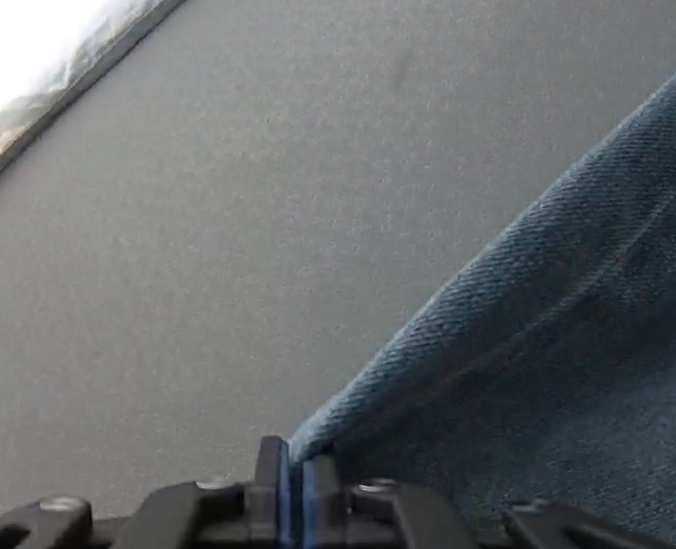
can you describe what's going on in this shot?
a dark gripper at the bottom of the frame is pinching the corner of some blue denim fabric. the fabric stretches off to the right over a plain grey surface. there's a bright, whitish area in the top left corner.
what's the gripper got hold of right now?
it's pinching a corner of blue denim fabric.
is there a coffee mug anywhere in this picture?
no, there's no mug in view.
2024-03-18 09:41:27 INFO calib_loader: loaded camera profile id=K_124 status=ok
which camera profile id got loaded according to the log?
K_124
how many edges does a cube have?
twelve edges
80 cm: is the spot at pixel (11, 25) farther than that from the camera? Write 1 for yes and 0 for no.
0
